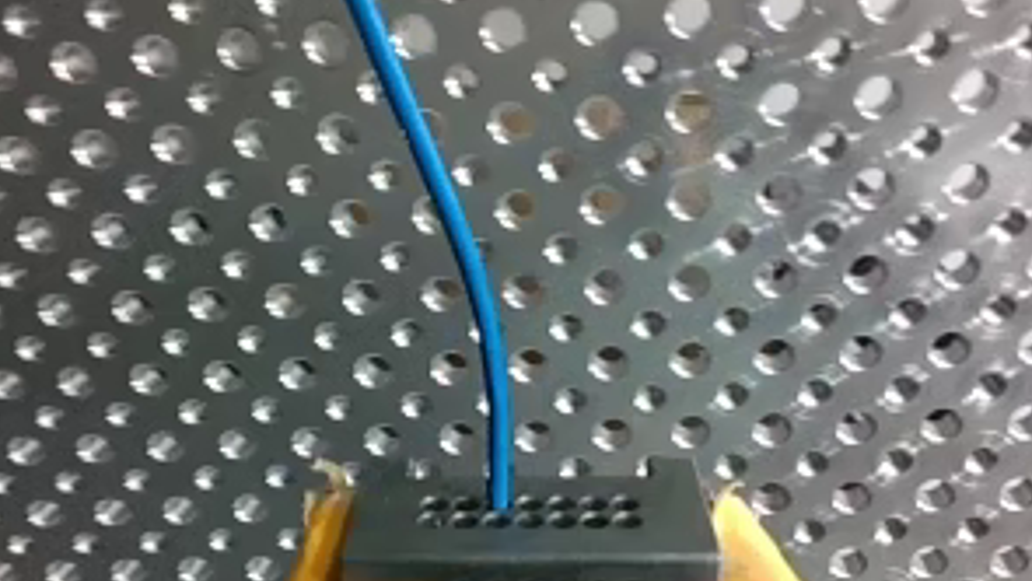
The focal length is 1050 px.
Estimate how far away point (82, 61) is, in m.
0.246
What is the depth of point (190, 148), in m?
0.251
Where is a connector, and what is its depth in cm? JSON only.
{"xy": [529, 526], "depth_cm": 12.3}
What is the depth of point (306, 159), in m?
0.249
